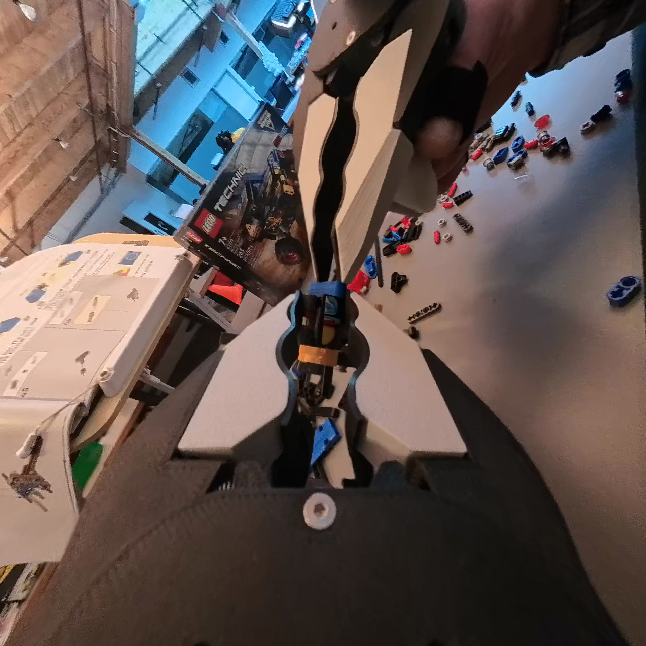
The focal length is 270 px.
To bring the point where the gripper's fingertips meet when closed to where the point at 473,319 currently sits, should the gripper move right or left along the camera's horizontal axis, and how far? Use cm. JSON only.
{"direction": "right", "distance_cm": 11.3}

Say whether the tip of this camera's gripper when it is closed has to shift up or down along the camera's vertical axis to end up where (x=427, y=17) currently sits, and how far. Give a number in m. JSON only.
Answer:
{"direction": "up", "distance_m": 0.100}

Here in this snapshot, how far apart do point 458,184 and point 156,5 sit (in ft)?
23.546

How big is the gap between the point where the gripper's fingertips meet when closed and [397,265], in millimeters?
175

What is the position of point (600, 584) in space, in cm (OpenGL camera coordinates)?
(11.1, -10.5, -10.9)

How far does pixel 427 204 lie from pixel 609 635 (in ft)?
0.499

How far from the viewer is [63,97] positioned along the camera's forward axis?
4.207 m

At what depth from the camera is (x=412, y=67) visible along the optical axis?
4.10 inches

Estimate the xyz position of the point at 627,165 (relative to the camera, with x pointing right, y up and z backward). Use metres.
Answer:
(0.195, 0.101, -0.173)

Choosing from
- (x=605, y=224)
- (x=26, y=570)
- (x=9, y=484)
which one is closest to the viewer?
(x=605, y=224)

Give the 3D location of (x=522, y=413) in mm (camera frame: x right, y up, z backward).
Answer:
(113, -51, -154)

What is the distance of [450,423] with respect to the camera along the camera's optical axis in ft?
0.227

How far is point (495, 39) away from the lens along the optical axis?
13.1 cm

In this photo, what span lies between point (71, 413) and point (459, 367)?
0.352 m

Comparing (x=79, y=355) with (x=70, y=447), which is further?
(x=79, y=355)

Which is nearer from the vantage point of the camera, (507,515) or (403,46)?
(507,515)

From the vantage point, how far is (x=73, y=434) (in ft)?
0.901

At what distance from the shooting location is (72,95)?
4276 millimetres

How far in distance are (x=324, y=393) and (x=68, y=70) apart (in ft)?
21.300

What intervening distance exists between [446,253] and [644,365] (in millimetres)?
156

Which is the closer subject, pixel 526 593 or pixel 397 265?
pixel 526 593

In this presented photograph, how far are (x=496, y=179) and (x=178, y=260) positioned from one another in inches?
15.69

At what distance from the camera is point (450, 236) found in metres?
0.256

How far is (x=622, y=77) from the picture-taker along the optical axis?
194 millimetres

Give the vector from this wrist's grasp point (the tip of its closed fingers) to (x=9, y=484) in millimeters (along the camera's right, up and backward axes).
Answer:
(-307, -174, -114)

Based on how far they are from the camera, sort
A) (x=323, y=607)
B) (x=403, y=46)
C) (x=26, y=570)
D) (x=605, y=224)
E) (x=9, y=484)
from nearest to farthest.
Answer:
(x=323, y=607)
(x=403, y=46)
(x=605, y=224)
(x=9, y=484)
(x=26, y=570)

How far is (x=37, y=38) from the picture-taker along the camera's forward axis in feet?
10.997
